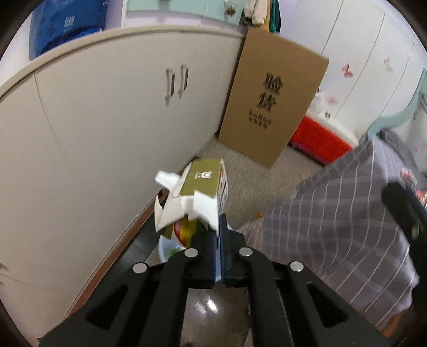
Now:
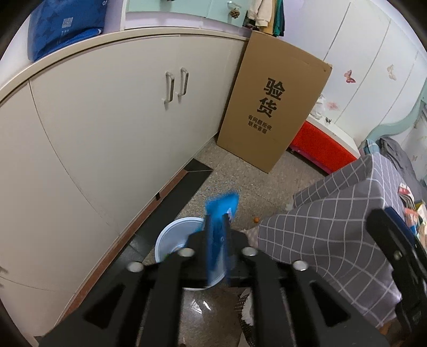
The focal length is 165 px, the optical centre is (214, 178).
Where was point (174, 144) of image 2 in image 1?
[175, 140]
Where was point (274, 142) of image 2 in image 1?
[275, 136]
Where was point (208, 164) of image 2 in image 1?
hidden
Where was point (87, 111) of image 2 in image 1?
[90, 105]
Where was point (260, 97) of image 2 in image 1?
[259, 92]
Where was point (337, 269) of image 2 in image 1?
[347, 251]
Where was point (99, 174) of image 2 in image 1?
[102, 169]
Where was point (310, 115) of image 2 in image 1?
[309, 109]
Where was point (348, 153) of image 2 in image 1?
[349, 146]
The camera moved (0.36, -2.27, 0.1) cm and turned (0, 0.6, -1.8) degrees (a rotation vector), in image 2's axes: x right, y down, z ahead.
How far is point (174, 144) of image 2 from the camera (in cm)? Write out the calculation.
Match in image 1: (175, 140)
Lens distortion: small
Corrected for the turn = (175, 140) rotated by (0, -0.6, 1.8) degrees = (174, 139)
Parallax in y = 139 - 144 = -5 px, too small to triangulate
Estimated depth ≈ 66.0 cm
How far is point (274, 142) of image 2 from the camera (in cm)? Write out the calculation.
Match in image 1: (275, 136)
Lens distortion: too large to triangulate
Estimated depth ≈ 94.0 cm
